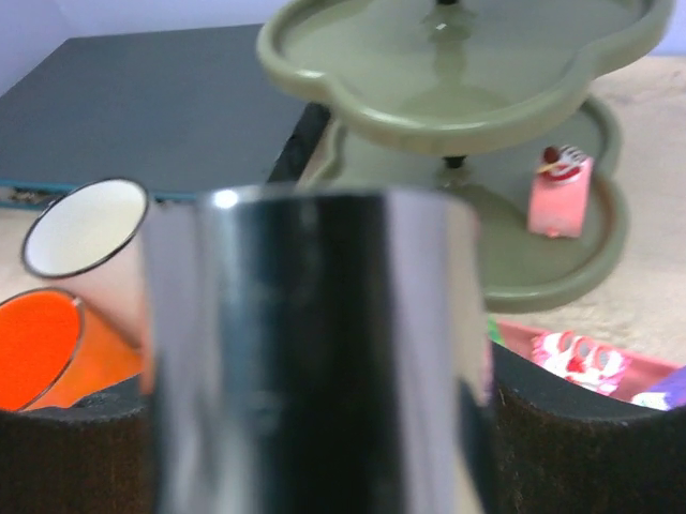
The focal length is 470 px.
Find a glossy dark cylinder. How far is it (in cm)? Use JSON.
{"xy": [317, 339], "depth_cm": 6.6}
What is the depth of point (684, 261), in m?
0.305
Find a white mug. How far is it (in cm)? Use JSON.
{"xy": [81, 254], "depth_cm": 30.9}
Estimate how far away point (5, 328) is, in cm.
29.0
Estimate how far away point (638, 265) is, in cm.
31.1
